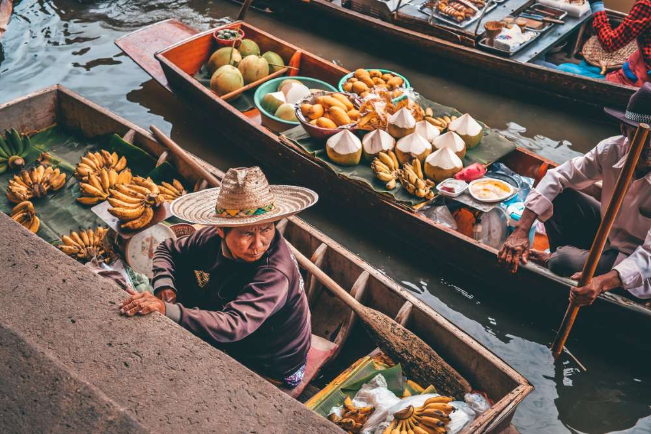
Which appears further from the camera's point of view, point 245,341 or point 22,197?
point 22,197

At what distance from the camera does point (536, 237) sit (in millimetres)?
4852

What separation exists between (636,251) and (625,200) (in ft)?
1.30

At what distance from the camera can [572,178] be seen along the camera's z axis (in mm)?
4020

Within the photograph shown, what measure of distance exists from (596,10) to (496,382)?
6202 mm

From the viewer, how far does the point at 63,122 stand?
5.75m

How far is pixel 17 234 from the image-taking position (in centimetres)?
267

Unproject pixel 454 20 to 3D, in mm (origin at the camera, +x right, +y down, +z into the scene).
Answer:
(1749, -2661, 7297)

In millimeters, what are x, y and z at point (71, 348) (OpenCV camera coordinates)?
(-1043, 540, 2213)

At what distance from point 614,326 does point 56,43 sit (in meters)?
8.74

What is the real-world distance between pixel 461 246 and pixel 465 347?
4.04 feet

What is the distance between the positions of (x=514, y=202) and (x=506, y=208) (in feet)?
0.41

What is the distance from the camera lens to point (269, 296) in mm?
2570

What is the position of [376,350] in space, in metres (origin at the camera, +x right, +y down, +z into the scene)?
(0.34, 0.88, 3.55)

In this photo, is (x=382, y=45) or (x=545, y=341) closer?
(x=545, y=341)

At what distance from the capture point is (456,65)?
7.21 metres

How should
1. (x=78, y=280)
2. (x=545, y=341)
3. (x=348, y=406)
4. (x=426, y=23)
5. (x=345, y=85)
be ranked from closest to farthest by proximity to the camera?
(x=78, y=280), (x=348, y=406), (x=545, y=341), (x=345, y=85), (x=426, y=23)

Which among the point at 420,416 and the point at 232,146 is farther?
the point at 232,146

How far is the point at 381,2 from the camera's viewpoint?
24.6 feet

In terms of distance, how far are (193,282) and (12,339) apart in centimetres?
100

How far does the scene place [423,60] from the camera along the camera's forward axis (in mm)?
7520

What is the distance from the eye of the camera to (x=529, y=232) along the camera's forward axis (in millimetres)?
4262

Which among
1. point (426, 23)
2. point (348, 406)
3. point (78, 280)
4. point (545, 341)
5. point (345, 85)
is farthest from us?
point (426, 23)
